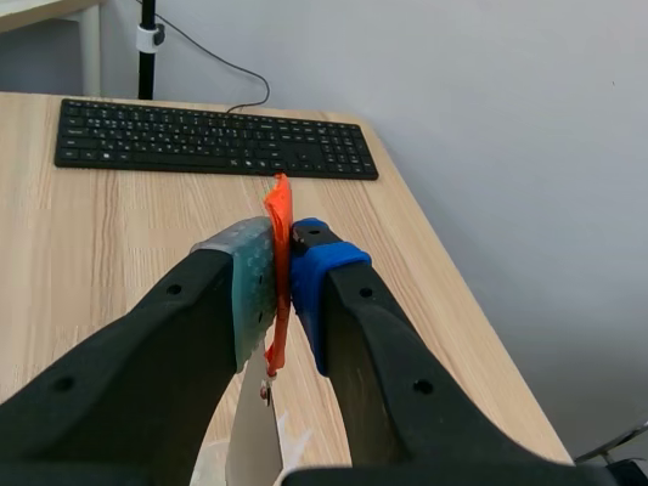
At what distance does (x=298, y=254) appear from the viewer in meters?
0.117

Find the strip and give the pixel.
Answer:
(253,447)

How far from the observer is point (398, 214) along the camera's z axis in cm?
64.7

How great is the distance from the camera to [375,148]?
739 mm

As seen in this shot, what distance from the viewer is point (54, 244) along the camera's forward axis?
0.469 metres

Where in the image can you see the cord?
(281,230)

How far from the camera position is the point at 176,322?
80 mm

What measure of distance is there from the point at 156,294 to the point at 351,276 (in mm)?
37

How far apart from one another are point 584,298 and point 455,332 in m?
0.415

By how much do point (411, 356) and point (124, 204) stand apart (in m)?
0.515

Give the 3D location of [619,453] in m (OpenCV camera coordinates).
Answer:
(0.506, 0.362, 0.811)

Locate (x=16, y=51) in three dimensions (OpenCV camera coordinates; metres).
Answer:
(-0.539, -0.336, 0.819)

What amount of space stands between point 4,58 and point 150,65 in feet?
1.138

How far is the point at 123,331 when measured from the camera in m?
0.074

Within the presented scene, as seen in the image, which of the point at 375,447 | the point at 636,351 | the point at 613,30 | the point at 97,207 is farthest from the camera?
the point at 636,351

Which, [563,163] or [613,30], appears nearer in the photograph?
[613,30]

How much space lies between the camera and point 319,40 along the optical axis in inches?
29.01

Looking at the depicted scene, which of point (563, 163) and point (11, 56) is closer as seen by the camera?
point (563, 163)

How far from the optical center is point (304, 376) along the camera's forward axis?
1.484ft
